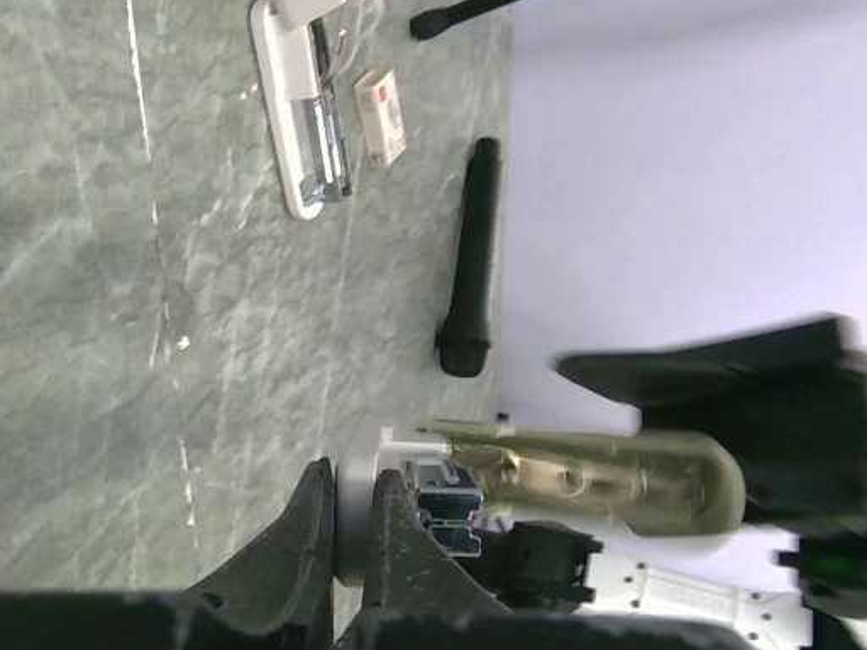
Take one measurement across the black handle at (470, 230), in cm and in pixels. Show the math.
Physical span ≈ 22.8 cm
Edges: (461, 376), (476, 145)
Span in pixels = √((476 − 461)² + (376 − 145)²) = 231 px
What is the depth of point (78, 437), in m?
0.25
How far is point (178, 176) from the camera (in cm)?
27.9
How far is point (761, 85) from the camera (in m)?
0.69
